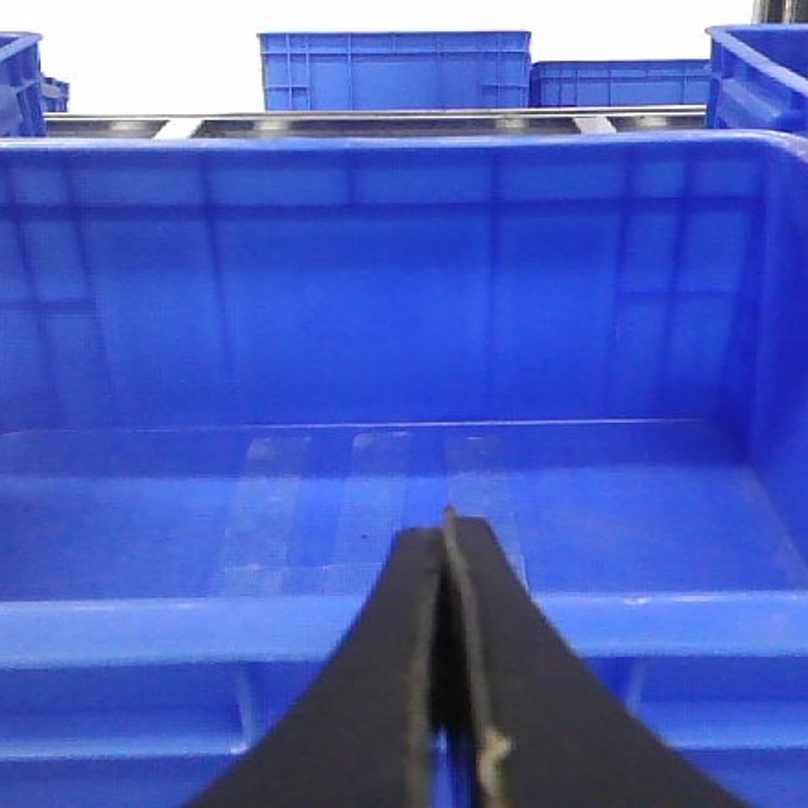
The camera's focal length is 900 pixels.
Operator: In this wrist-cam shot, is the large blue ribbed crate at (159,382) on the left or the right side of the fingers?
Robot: Left
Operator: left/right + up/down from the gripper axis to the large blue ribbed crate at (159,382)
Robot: 6 in to the left, 4 in down
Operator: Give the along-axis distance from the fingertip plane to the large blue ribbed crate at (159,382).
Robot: Approximately 13 in
